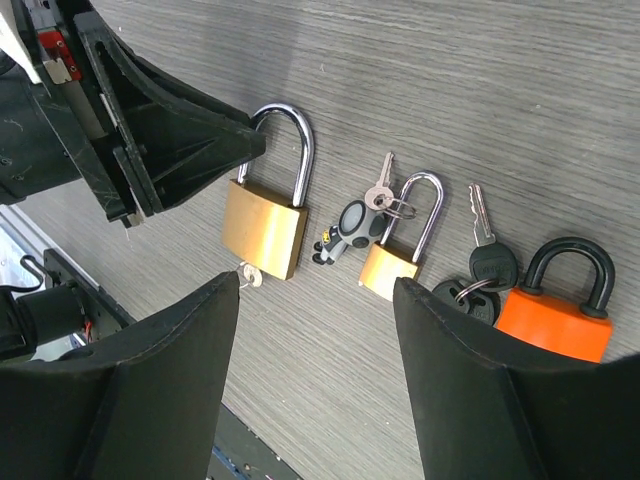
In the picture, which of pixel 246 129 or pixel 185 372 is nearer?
pixel 185 372

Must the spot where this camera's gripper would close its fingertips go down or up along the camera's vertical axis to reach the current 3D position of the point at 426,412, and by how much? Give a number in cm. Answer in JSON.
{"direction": "down", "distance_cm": 2.8}

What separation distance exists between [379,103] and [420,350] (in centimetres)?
14.8

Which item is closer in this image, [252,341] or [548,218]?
[548,218]

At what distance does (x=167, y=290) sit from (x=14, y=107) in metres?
0.240

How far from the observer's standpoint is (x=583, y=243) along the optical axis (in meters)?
0.163

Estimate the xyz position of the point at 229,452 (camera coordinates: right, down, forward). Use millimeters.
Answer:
(-89, 205, 374)

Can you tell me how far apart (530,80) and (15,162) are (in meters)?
0.229

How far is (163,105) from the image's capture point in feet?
0.612

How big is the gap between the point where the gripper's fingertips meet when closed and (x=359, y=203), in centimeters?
8.0

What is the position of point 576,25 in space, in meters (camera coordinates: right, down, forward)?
(0.103, -0.087, 0.157)

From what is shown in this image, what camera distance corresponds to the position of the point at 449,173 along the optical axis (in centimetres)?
19.9

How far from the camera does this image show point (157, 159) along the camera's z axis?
0.211 metres

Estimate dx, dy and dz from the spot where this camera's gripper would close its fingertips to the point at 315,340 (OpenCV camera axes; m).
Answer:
(-0.001, 0.054, 0.129)

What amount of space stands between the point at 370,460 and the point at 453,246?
168 mm

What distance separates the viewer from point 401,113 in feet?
0.680

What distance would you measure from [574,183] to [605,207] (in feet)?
0.051

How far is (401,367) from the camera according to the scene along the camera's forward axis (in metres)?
0.240

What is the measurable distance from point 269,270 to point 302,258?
0.024 metres

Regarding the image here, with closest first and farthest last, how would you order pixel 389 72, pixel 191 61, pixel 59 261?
pixel 389 72 < pixel 191 61 < pixel 59 261

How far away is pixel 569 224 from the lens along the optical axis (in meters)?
0.173

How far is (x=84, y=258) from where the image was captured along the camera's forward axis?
1.567 ft

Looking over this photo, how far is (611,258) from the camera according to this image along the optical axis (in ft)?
0.546

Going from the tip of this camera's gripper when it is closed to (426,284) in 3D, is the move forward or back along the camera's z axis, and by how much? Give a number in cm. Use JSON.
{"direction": "forward", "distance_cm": 7.0}

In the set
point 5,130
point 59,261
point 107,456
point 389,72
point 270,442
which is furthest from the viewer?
point 59,261

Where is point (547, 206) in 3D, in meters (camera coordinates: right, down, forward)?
(0.103, -0.015, 0.176)
